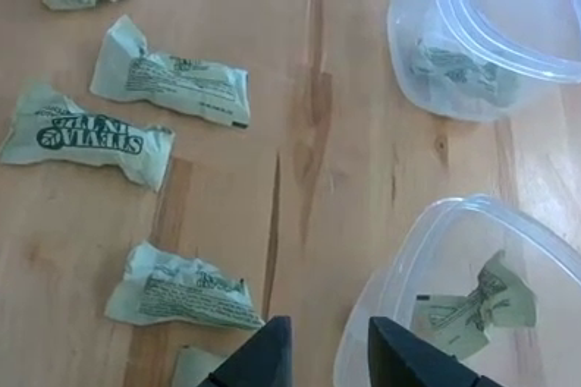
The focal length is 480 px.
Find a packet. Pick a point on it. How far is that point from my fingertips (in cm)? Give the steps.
Where the fingertips would meet: at (341, 342), depth: about 10.9 cm
Packet: at (195, 87), depth: about 18.1 cm
Forward = object depth - fingertip depth = 18.1 - 10.9 = 7.2 cm
Right of the fingertips: about -4.8 cm
Down from the fingertips: about -8.5 cm
Straight-line distance = sqrt(forward^2 + right^2 + down^2) = sqrt(7.2^2 + (-4.8)^2 + (-8.5)^2) = 12.1 cm
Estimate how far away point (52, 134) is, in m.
0.156
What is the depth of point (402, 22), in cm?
23.7
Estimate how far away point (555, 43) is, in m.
0.219
